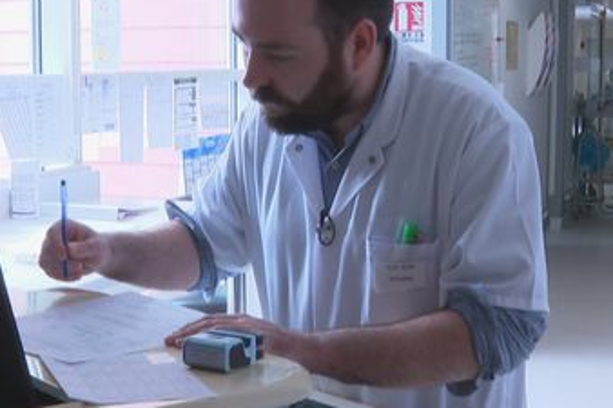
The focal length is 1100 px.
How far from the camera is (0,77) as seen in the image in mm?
3431

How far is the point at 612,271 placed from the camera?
7.47 metres

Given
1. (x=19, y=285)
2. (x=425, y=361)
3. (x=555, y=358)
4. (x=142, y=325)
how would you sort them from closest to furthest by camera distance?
1. (x=142, y=325)
2. (x=425, y=361)
3. (x=19, y=285)
4. (x=555, y=358)

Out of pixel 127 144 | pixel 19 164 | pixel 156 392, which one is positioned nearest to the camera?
pixel 156 392

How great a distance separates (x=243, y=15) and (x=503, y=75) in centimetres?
549

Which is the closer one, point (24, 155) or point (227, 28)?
point (24, 155)

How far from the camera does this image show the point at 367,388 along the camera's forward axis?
70.4 inches

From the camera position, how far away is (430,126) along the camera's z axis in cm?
179

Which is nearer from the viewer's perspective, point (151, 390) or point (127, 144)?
point (151, 390)

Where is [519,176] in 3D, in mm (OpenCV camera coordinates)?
(327, -42, 1732)

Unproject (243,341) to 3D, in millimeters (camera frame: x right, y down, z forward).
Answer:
(-66, 145, 1162)

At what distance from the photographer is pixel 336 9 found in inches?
67.7

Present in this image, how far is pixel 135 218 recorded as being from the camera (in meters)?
3.25

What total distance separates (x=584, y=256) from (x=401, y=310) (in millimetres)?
6505

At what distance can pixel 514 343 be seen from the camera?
5.47 ft

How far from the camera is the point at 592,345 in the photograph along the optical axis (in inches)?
219

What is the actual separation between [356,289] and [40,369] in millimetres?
791

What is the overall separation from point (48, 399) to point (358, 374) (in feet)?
1.78

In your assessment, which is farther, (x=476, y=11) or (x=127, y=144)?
(x=476, y=11)

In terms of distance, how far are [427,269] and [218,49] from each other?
3872 mm

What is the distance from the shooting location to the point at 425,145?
1778mm

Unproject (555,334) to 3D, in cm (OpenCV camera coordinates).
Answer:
(127, 67, 577)

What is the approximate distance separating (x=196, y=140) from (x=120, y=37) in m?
0.64
